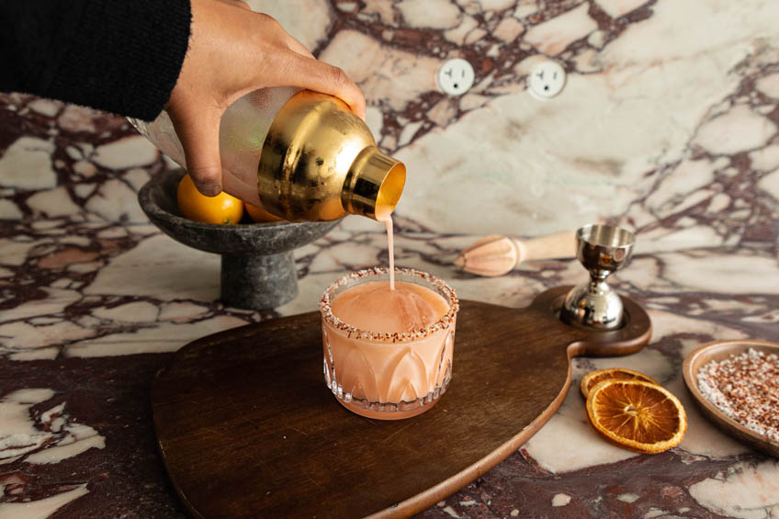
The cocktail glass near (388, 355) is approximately 0.088 m in width.
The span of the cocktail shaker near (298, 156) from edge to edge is 0.078 m.
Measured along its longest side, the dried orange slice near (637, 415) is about 0.072 m.
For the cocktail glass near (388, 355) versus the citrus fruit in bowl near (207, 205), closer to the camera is the cocktail glass.
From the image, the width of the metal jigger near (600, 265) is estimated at 0.047 m.
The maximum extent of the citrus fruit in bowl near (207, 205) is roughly 0.055 m.
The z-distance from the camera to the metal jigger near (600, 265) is 0.685 m.
